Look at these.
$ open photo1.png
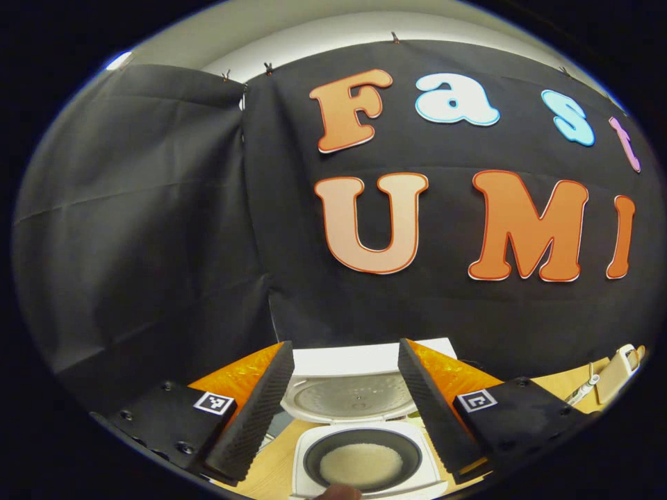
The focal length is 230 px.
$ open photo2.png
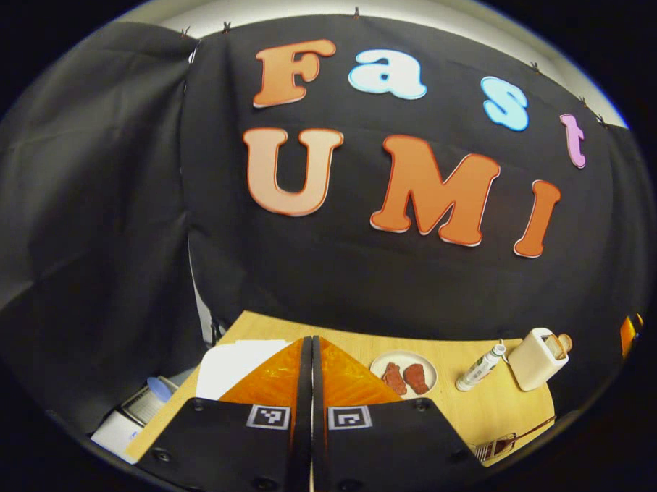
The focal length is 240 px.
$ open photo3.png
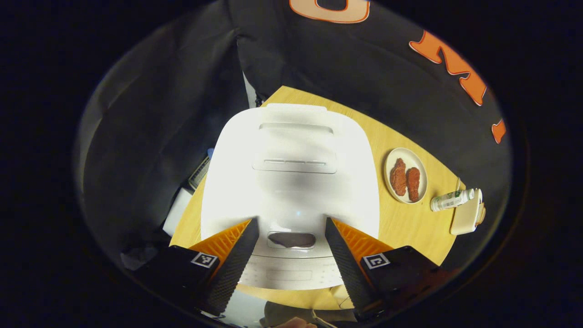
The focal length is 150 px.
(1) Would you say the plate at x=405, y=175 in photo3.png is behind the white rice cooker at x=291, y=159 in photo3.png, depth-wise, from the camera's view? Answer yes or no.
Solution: Yes.
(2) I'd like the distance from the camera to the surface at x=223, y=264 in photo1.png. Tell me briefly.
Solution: 68.6 centimeters from the camera.
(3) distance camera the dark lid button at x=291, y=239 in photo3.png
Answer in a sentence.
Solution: The dark lid button at x=291, y=239 in photo3.png sits about 14.3 centimeters away.
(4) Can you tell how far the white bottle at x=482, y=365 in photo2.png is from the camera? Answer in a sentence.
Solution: That's 41.7 centimeters.
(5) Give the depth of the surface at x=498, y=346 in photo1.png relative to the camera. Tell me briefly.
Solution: 48.2 centimeters from the camera.
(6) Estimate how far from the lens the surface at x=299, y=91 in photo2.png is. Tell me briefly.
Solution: Maybe 57.0 centimeters.
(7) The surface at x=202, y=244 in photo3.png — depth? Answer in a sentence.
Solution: It's roughly 8.4 centimeters from the lens.
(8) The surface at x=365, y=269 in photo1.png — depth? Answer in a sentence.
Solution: It's about 66.2 centimeters away.
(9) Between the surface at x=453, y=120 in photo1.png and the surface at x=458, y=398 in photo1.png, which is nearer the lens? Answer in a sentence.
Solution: The surface at x=458, y=398 in photo1.png is closest.
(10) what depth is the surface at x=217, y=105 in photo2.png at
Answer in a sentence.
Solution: The camera is 63.7 centimeters from the surface at x=217, y=105 in photo2.png.
